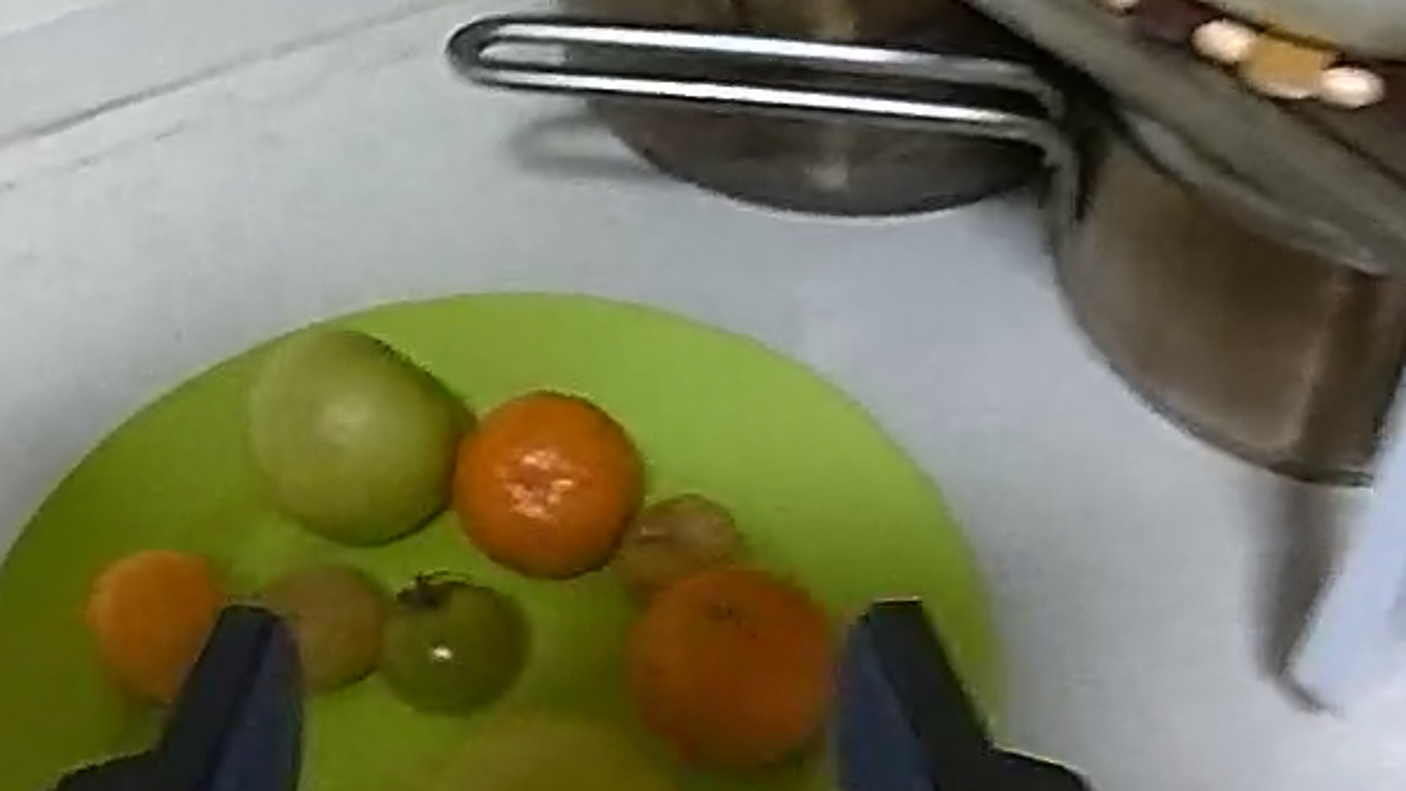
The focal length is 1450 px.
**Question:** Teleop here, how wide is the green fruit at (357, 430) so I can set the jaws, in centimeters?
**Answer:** Looks like 5 centimeters.

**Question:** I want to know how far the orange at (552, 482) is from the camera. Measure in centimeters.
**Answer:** The camera is 31 centimeters from the orange at (552, 482).

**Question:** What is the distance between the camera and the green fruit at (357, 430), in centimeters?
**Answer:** 31 centimeters or so.

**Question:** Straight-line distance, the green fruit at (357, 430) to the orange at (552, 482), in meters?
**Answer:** Close to 0.04 meters.

